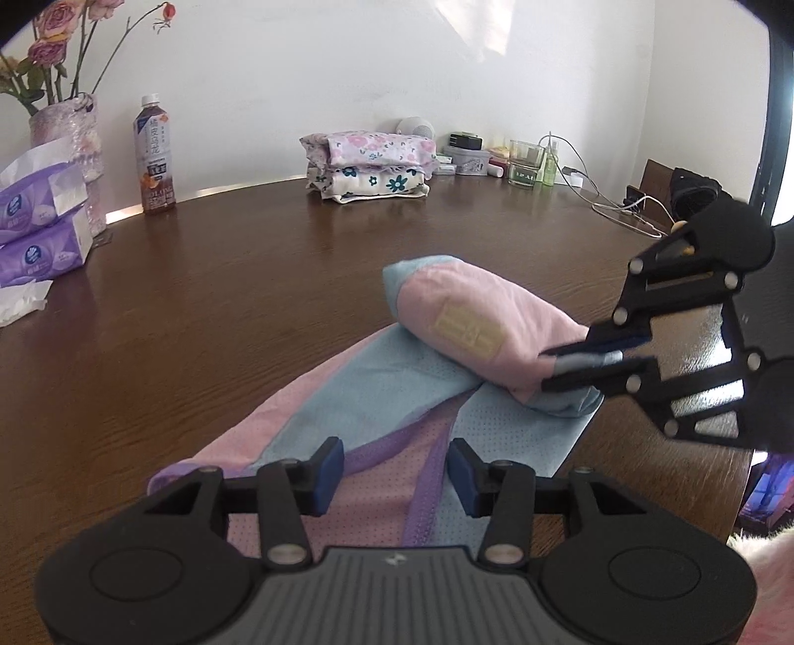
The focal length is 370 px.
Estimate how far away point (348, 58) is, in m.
0.552
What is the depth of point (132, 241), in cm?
39.1
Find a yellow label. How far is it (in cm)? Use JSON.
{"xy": [472, 332], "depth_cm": 19.7}
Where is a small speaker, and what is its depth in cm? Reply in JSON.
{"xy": [417, 126], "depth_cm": 66.8}
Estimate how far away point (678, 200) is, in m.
0.962
